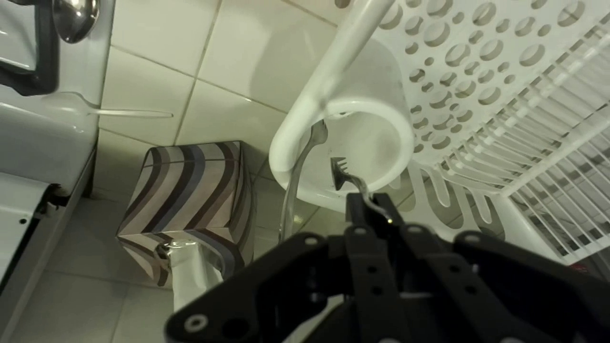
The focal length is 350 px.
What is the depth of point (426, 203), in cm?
40.7
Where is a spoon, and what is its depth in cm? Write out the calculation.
Pixel: (75, 32)
Edge pixels: (54, 21), (95, 21)
Apparent size = 95 - 54 = 41 px
Actual size ~ 3.6 cm
Distance from the camera = focal length * actual size / apparent size = 350 * 3.6 / 41 = 30.7 cm
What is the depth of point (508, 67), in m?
0.36
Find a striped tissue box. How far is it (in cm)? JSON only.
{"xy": [191, 204], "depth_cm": 35.9}
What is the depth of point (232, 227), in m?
0.35
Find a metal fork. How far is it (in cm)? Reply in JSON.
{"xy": [318, 136], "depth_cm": 34.4}
